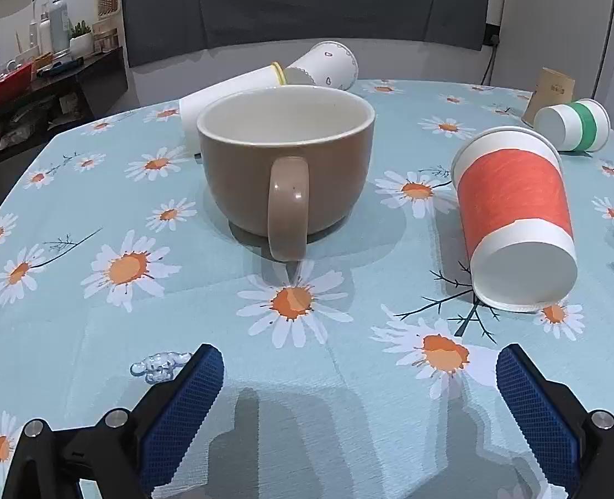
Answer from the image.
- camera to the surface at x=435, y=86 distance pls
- 19.0 inches
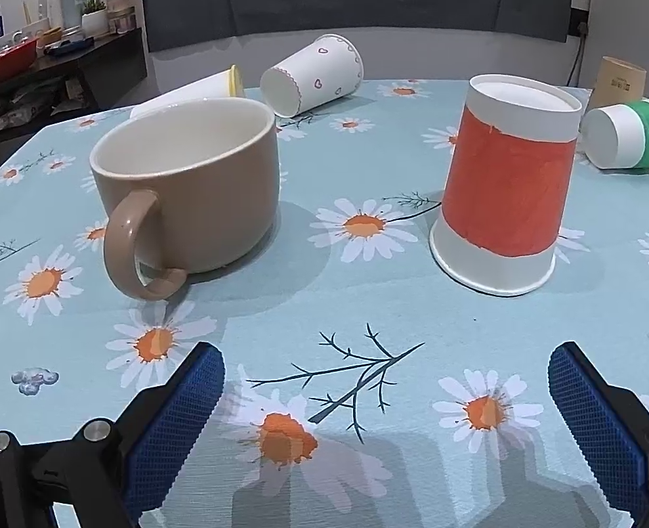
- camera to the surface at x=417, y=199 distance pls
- 9.9 inches
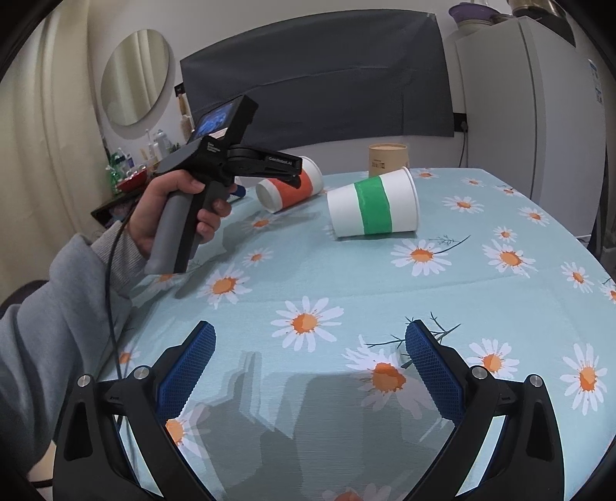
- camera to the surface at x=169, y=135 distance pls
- 36.9 inches
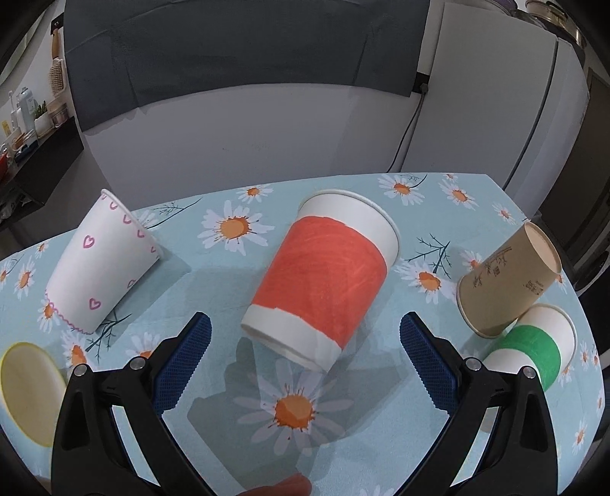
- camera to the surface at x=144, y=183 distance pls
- 26.0 inches
